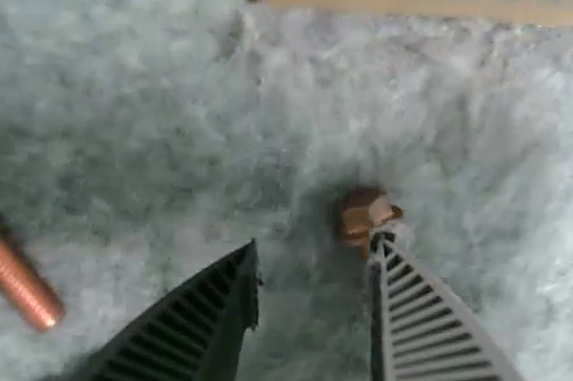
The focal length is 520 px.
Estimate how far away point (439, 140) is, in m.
0.154
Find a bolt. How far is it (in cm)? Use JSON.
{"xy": [369, 214], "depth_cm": 14.2}
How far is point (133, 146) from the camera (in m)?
0.137
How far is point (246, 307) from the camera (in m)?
0.120
